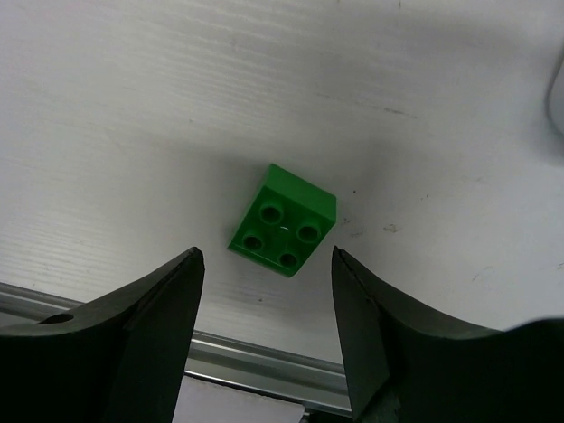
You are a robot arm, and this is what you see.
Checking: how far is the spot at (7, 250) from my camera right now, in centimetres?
Somewhere near 20 centimetres.

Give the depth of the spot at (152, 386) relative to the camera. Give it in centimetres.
9 centimetres from the camera.

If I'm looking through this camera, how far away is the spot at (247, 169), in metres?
Maybe 0.15 metres.

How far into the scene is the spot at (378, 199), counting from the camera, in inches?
Roughly 6 inches.

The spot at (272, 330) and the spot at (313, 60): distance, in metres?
0.15 metres

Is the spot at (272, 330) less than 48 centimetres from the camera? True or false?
true

